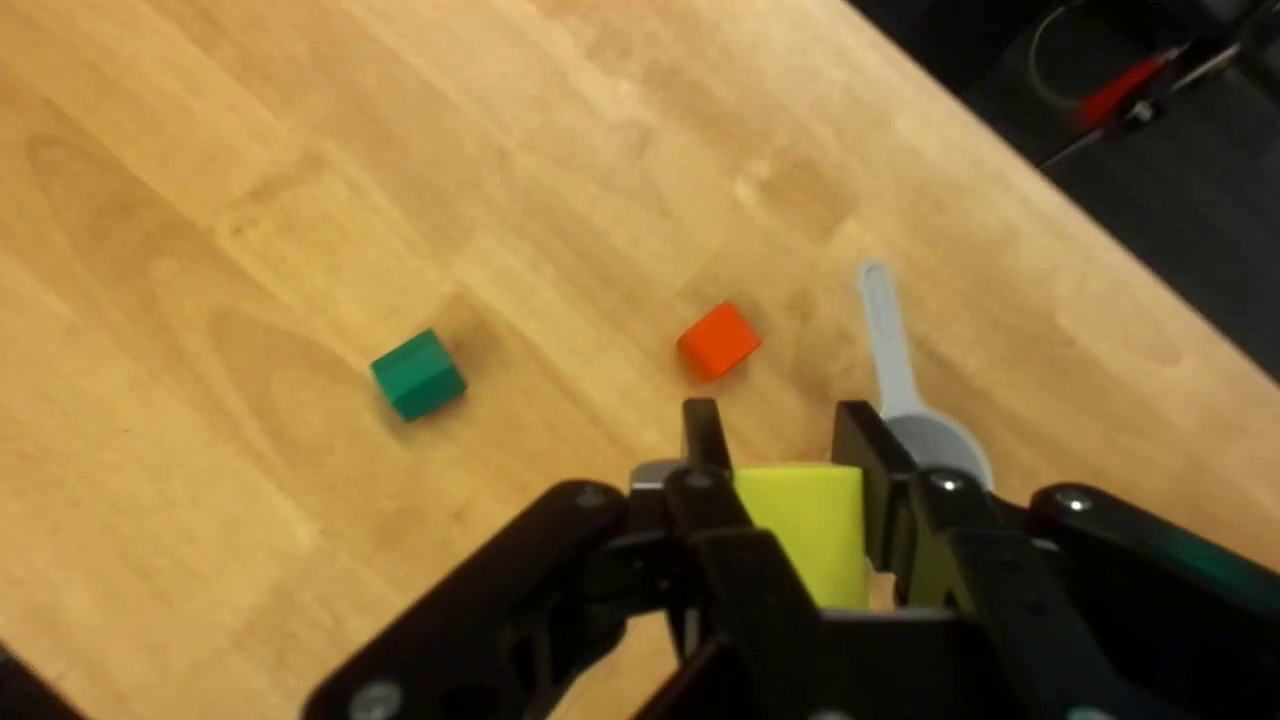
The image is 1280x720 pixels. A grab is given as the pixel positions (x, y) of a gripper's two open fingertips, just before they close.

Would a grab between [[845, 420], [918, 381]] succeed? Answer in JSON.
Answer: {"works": true}

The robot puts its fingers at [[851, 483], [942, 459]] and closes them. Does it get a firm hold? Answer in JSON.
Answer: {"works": false, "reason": "finger_hits_object"}

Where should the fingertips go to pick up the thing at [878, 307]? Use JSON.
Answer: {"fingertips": [[851, 420], [916, 374]]}

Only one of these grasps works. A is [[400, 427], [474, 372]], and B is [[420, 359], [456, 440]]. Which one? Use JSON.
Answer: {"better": "A", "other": "finger_hits_object"}

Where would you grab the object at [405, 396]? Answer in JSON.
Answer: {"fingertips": [[376, 407], [471, 351]]}

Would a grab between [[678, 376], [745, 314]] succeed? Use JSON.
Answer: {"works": true}

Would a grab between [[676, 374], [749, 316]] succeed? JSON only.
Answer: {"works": true}

